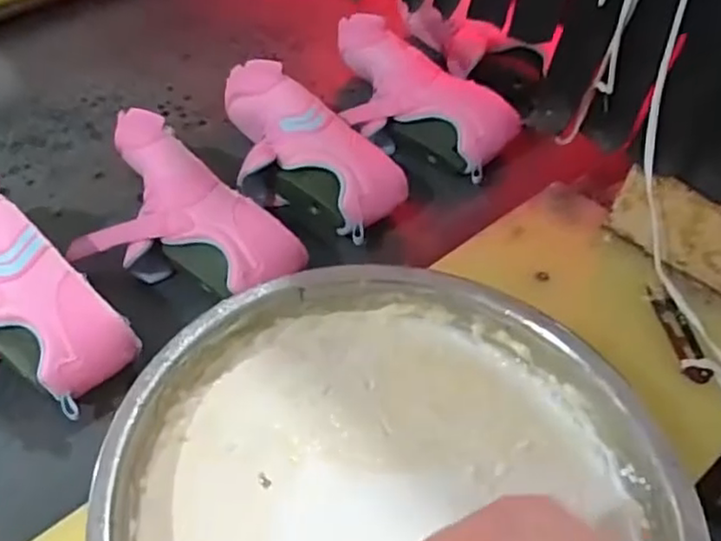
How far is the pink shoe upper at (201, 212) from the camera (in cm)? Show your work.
Opposite edges: (120, 111), (305, 266)
Real span ~ 24.2 cm
Span in pixels = sqrt((305 - 120)**2 + (266 - 111)**2) = 241 px
Focal length ~ 660 px
Depth = focal length * real span / span in pixels = 660 * 24.2 / 241 = 66.3 cm
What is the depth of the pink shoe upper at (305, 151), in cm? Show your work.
Opposite edges: (230, 70), (393, 210)
Real span ~ 24.1 cm
Span in pixels = sqrt((393 - 230)**2 + (210 - 70)**2) = 215 px
Depth = focal length * real span / span in pixels = 660 * 24.1 / 215 = 74.0 cm
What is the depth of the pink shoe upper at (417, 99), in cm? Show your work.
Opposite edges: (338, 24), (512, 138)
Real span ~ 25.1 cm
Span in pixels = sqrt((512 - 338)**2 + (138 - 24)**2) = 208 px
Depth = focal length * real span / span in pixels = 660 * 25.1 / 208 = 79.6 cm
